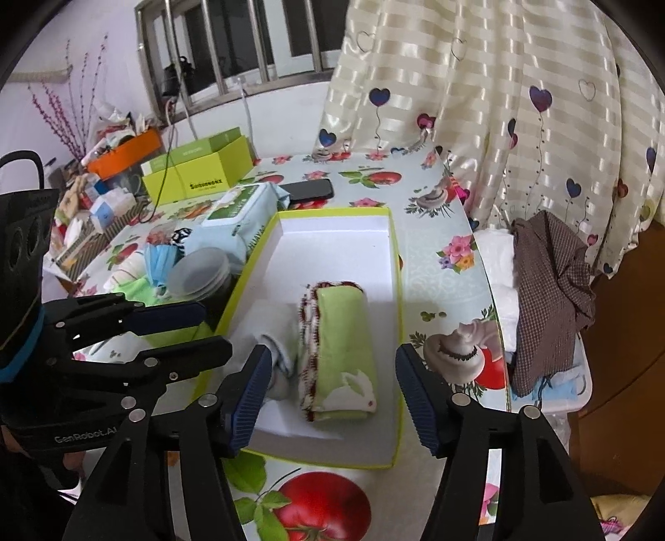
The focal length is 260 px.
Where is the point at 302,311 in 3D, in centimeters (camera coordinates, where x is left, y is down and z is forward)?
(2.3, 2.3, 20.1)

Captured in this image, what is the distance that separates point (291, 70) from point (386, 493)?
77.6 centimetres

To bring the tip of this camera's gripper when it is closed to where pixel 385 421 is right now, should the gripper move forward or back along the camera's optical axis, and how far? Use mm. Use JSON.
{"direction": "forward", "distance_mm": 35}

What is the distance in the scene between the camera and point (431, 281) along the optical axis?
257 mm

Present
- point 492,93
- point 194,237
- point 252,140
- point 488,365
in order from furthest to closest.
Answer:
point 252,140 > point 492,93 > point 194,237 > point 488,365

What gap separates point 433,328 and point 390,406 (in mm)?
84

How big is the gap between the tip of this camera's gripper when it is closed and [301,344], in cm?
5.8

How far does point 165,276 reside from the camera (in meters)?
0.29

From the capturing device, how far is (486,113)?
1.273ft

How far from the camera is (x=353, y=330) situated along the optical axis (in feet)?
0.62

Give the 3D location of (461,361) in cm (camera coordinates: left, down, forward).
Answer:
(-11.0, 6.6, 18.9)

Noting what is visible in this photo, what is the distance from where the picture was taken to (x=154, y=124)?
1.780ft

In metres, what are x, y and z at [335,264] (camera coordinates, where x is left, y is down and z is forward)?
(-0.004, -0.021, 0.293)

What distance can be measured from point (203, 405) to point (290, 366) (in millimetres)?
105

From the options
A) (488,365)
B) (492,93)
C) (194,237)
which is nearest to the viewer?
(488,365)

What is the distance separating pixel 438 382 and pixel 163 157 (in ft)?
2.18

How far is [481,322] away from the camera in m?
0.20

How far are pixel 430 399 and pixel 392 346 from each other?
13.5cm

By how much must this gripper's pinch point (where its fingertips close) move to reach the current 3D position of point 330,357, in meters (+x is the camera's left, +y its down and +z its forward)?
(0.002, 0.015, 0.045)

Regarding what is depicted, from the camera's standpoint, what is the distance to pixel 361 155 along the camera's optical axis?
22.28 inches

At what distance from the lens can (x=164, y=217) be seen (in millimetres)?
480

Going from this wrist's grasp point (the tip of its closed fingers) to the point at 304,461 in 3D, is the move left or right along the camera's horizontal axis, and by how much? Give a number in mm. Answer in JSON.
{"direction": "left", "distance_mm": 18}

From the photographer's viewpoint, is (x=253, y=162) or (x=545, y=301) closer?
(x=545, y=301)

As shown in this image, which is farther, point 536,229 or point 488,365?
point 536,229

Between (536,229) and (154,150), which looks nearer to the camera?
(536,229)

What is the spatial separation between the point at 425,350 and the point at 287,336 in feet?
0.39

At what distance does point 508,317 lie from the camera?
0.39 metres
